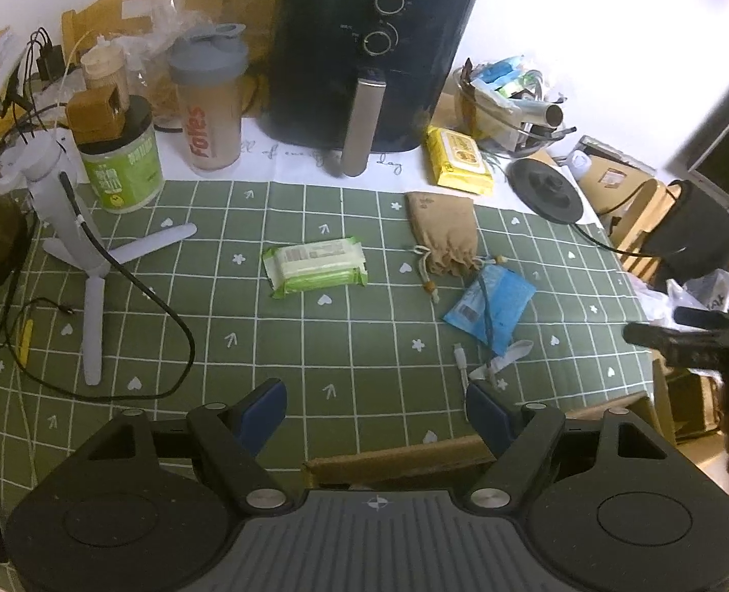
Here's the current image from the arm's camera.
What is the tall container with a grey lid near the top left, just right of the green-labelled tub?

A shaker bottle

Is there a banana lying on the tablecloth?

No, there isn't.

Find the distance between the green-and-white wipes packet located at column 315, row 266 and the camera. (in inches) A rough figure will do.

16 in.

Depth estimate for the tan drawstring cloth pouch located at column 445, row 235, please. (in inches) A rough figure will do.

18 in.

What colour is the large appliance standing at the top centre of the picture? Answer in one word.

Black

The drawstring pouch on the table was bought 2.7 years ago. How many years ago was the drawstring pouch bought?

2.7 years ago

